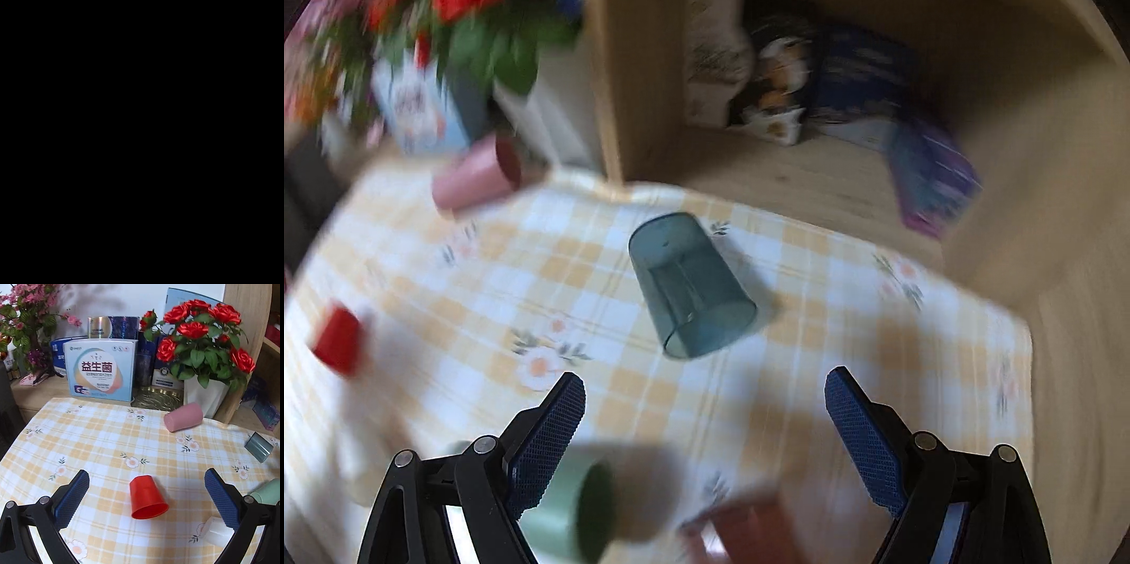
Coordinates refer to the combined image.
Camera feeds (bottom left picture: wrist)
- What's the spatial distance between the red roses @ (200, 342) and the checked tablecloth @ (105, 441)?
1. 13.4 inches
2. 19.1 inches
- 1
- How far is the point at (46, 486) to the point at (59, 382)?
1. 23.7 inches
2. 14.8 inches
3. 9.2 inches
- 1
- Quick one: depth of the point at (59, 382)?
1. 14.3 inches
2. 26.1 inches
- 2
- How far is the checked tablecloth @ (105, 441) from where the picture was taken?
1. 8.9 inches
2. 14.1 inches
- 2
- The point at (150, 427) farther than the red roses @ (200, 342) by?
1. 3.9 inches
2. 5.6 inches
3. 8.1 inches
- 2
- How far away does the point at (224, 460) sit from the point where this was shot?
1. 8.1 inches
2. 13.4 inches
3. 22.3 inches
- 2
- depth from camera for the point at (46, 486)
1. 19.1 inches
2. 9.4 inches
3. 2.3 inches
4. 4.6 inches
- 2
